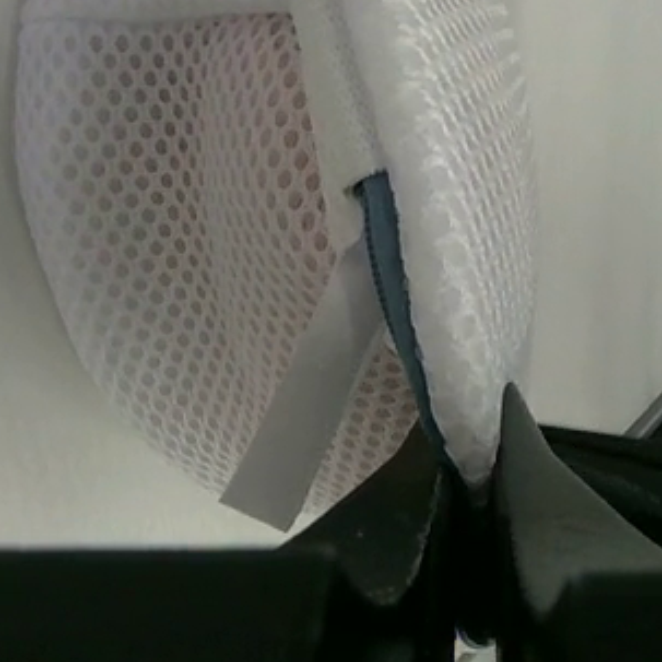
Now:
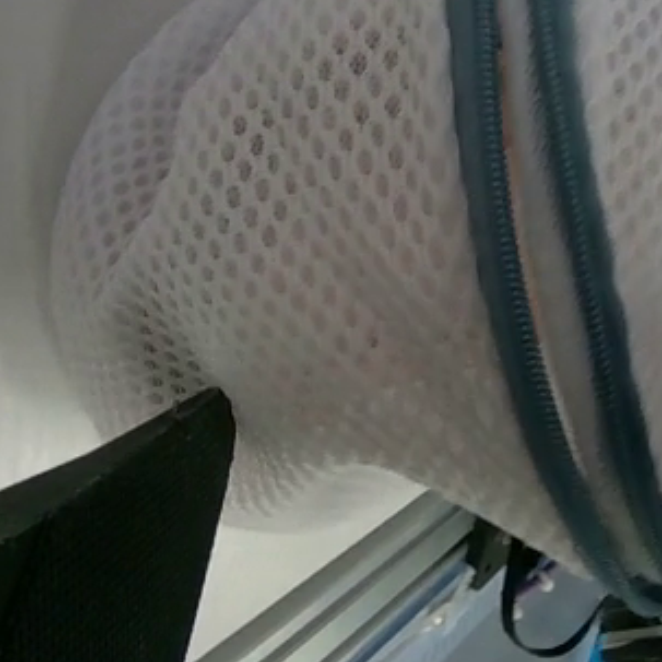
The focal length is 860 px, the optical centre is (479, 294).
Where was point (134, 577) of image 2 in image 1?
on the gripper
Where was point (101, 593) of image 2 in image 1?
on the gripper
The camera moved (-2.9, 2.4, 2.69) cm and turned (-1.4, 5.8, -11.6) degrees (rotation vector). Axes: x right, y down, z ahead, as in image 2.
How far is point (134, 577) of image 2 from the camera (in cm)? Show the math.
In image 1: it moves with the camera, so can't triangulate
Depth by eye ≈ 10.6 cm
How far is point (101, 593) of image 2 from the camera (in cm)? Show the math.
In image 1: it moves with the camera, so can't triangulate
Depth by eye ≈ 9.7 cm
